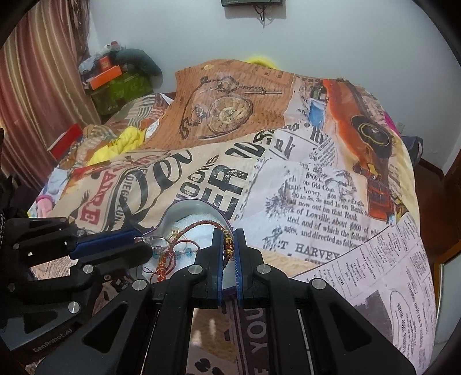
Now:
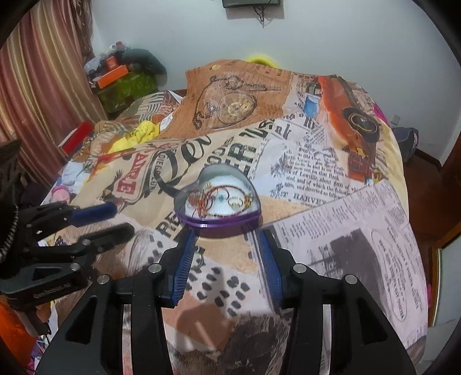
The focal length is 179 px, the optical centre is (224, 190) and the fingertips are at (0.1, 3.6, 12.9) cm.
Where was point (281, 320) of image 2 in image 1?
out of view
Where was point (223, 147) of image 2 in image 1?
[203, 170]
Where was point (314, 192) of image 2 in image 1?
[325, 241]
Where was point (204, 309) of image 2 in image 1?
out of view
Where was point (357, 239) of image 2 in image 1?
[372, 307]
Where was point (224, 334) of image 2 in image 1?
out of view
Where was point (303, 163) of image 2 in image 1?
[311, 196]
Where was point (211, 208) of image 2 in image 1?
[174, 269]
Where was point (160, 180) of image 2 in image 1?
[127, 209]
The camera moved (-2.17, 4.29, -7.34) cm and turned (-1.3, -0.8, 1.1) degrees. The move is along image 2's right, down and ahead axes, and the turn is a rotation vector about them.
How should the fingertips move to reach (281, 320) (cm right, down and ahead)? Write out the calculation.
In image 1: out of view, so can't triangulate
Estimated depth: about 12.7 cm
Right of the camera: about 5.2 cm
Down from the camera: about 12.0 cm
From the fingertips = (right, down, depth) - fingertips = (5.2, 12.0, 12.7) - (0.1, 3.6, 12.9) = (5.1, 8.4, -0.2) cm
Would closing now pinch that exact spot? no
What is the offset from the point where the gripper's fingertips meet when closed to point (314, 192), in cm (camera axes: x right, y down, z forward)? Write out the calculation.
In image 1: (325, 241)
Lens distortion: too large to triangulate
Estimated depth: about 22.7 cm
Right of the camera: about 12.6 cm
Down from the camera: about 0.3 cm
From the fingertips = (right, down, depth) - fingertips = (12.6, 0.3, 22.7) - (0.1, 3.6, 12.9) = (12.5, -3.3, 9.8) cm
Would closing now pinch that exact spot? no
